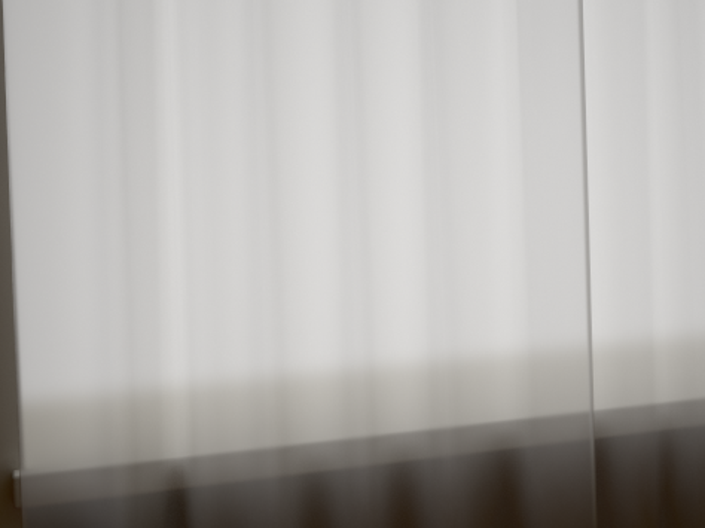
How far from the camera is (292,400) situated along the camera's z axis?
1585mm

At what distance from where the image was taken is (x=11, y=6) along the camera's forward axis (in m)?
1.47

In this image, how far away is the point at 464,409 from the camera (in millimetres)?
1639

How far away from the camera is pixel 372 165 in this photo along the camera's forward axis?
1594 millimetres

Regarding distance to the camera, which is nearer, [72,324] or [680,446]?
[72,324]

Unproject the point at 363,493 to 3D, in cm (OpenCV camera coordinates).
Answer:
(1, 27, 159)

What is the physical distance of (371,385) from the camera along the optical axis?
1.59 metres

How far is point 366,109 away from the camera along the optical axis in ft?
5.17

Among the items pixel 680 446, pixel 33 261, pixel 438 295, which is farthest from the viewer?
pixel 680 446

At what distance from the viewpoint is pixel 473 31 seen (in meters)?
1.63

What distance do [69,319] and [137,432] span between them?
0.15m

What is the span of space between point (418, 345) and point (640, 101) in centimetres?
43

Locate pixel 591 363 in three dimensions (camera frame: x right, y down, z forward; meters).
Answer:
(0.30, 0.13, 1.68)

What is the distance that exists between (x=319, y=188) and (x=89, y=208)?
0.28m

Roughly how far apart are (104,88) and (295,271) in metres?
0.32

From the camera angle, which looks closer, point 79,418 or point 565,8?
point 79,418

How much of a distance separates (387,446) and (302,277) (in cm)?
24

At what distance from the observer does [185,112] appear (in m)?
1.53

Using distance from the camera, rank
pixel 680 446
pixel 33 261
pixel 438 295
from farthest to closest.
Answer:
pixel 680 446 → pixel 438 295 → pixel 33 261

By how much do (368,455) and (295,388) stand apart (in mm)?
118

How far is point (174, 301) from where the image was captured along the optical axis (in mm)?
1577

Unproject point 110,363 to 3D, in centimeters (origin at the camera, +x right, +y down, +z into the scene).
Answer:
(-27, 11, 149)
